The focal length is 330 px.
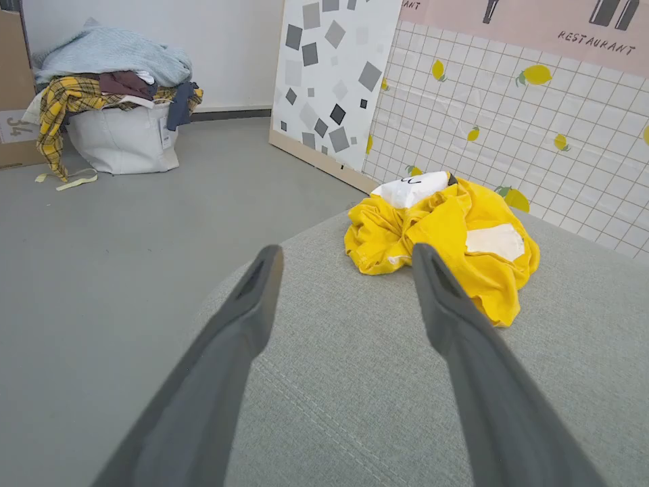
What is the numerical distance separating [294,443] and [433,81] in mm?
1097

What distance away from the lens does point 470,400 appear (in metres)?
0.06

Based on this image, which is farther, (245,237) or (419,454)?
(245,237)

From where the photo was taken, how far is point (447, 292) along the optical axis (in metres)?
0.08

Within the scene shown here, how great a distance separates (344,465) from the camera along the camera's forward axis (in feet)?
0.69

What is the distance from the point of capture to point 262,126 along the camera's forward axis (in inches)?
71.92

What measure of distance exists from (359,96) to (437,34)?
0.33 metres

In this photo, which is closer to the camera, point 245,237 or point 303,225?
point 245,237

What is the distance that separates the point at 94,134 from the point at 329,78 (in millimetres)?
829

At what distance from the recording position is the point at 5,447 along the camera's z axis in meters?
0.47

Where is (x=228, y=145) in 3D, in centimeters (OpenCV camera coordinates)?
(-44.8, -45.7, 153.2)

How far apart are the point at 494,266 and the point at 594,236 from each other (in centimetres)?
81.9

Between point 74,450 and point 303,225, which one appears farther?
point 303,225

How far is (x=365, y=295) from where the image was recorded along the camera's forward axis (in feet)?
1.01

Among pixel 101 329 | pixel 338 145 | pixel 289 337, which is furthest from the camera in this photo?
pixel 338 145

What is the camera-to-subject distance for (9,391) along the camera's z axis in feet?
1.74

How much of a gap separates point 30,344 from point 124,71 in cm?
77.9

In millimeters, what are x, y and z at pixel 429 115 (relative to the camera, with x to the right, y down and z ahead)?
(347, -425, 1066)

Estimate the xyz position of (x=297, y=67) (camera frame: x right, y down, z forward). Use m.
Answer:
(-0.114, -0.726, 1.337)

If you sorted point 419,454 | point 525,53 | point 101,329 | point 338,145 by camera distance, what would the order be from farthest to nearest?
point 338,145 > point 525,53 > point 101,329 > point 419,454

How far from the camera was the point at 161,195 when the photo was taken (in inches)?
42.92

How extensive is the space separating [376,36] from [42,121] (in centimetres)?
105.3

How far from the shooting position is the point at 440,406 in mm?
230
